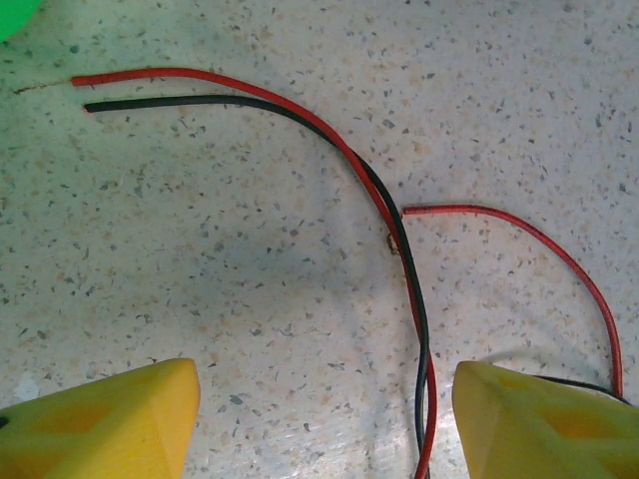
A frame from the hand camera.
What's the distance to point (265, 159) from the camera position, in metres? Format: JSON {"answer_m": 0.150}
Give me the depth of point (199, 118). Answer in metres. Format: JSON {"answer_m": 0.147}
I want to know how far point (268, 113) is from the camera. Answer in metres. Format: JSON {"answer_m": 0.151}
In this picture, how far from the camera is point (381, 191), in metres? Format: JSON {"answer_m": 0.153}
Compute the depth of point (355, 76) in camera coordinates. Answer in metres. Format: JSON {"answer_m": 0.156}
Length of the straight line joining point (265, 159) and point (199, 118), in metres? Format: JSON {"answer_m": 0.029}
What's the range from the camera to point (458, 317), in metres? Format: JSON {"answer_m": 0.160}
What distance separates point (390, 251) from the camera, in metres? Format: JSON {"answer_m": 0.156}
